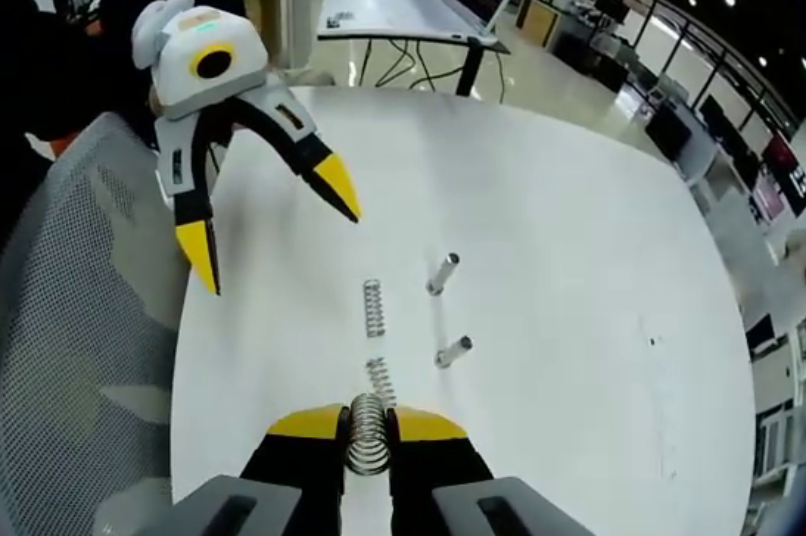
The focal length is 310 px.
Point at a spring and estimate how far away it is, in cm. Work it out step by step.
Location: (370, 287)
Endpoints: (371, 280), (376, 335)
Size in the image = √((376 - 371)² + (335 - 280)²) = 55 px
Real size ≈ 5.3 cm
Depth = focal length · real size / size in the image = 310 · 5.3 / 55 = 29.9 cm
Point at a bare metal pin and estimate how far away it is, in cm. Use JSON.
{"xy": [453, 259], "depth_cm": 25.5}
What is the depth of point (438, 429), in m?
0.089
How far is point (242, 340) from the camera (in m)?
0.266
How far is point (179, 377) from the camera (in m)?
0.243
